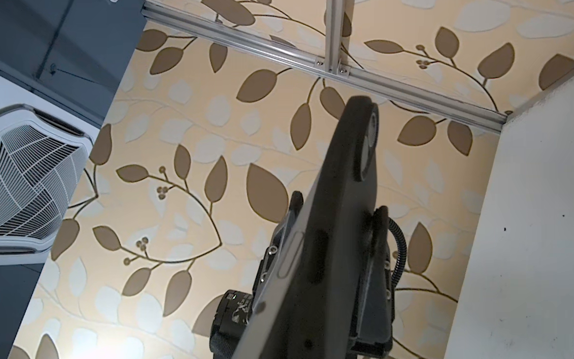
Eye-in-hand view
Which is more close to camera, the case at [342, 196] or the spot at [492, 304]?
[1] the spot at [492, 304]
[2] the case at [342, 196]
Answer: 2
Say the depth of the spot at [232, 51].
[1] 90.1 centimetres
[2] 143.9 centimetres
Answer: 1
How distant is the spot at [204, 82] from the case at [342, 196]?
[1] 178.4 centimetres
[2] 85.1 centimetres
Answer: 2
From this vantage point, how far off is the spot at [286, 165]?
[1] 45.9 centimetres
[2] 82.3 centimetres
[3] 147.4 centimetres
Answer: 2
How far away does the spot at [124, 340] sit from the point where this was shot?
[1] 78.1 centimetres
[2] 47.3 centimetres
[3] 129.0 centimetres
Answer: 1
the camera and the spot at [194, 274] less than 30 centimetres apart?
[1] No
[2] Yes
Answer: 1
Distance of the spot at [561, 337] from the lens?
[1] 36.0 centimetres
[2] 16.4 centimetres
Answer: 1
